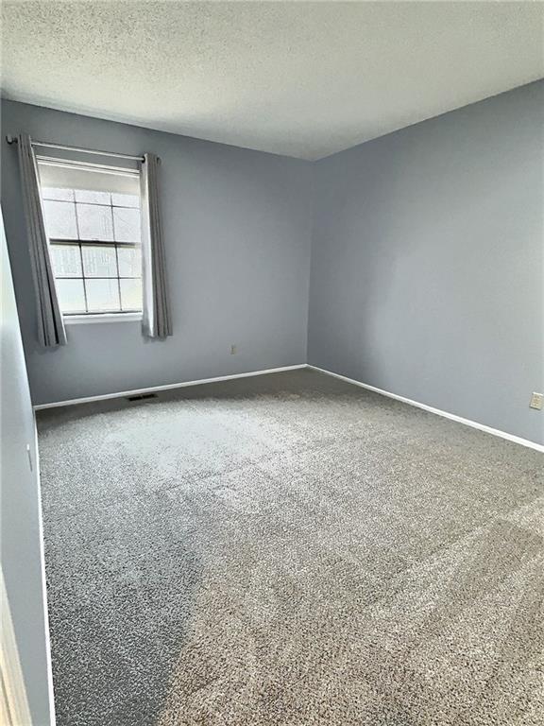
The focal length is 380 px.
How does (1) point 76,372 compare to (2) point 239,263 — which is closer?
(1) point 76,372

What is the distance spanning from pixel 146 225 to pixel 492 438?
356 centimetres

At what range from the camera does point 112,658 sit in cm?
129

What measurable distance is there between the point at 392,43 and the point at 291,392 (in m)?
2.92

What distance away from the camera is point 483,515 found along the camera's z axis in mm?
2078

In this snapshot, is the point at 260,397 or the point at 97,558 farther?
the point at 260,397

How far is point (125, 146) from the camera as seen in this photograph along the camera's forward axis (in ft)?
11.3

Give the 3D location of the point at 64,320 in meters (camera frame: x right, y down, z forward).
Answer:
(-1.90, -0.38, 3.47)

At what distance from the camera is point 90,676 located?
1234 millimetres

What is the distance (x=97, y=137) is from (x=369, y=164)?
2576 millimetres

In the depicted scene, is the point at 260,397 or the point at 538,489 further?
the point at 260,397

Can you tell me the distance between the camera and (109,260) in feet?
12.0

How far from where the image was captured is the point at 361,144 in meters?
3.91

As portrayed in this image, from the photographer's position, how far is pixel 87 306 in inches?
143

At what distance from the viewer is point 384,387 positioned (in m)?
4.02

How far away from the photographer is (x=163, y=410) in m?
3.49

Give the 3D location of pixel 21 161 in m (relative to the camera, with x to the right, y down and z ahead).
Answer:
(-1.97, -1.58, 2.97)

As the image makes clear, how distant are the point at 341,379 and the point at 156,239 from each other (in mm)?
2536

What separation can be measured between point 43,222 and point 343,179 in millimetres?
3004

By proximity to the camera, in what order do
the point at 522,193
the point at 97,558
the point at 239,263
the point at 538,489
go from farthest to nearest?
the point at 239,263
the point at 522,193
the point at 538,489
the point at 97,558

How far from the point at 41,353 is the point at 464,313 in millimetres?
3721

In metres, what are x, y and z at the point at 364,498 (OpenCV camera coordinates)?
(0.54, 0.79, 2.21)

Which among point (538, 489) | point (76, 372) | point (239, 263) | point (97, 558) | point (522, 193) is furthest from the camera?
point (239, 263)
